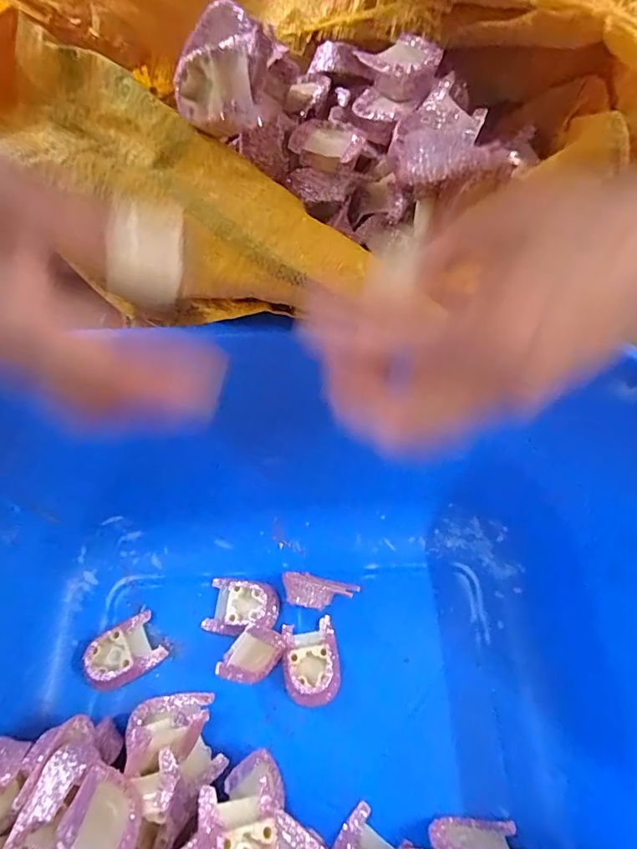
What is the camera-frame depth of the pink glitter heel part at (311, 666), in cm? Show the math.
Opposite edges: (321, 617), (333, 698)
Real size across the line of sight ~ 5.9 cm
Size in the image = sqrt((333 - 321)**2 + (698 - 617)**2) = 82 px
Focal length ~ 470 px
Distance = focal length * real size / size in the image = 470 * 5.9 / 82 = 33.8 cm
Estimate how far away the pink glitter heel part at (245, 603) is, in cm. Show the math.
Opposite edges: (201, 622), (276, 622)
Real size across the line of sight ~ 5.7 cm
Size in the image = 276 - 201 = 75 px
Distance = focal length * real size / size in the image = 470 * 5.7 / 75 = 35.7 cm
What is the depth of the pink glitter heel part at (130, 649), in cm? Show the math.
Opposite edges: (91, 685), (161, 644)
Real size across the line of sight ~ 5.8 cm
Size in the image = sqrt((161 - 91)**2 + (685 - 644)**2) = 81 px
Distance = focal length * real size / size in the image = 470 * 5.8 / 81 = 33.7 cm
